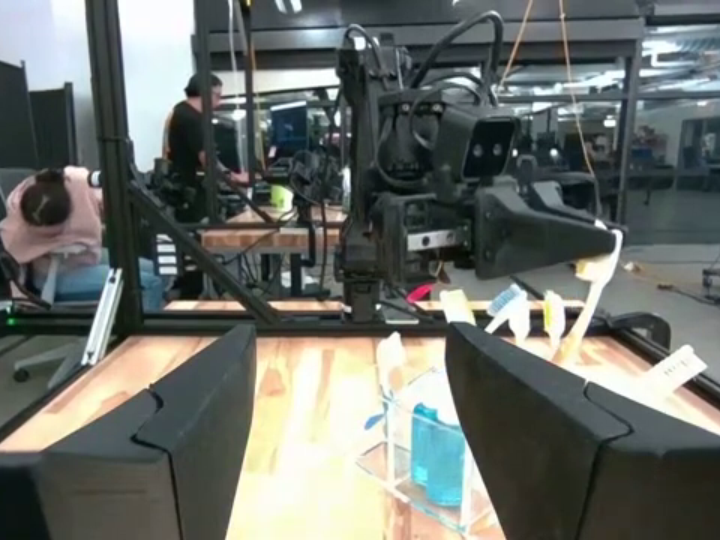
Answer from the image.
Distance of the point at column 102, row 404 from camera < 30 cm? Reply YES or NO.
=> NO
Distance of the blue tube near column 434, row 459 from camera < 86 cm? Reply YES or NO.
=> YES
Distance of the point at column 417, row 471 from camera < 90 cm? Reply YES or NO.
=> YES
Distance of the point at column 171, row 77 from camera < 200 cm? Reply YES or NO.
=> NO
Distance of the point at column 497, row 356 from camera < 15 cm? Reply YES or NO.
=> YES
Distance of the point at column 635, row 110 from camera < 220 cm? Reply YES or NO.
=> NO
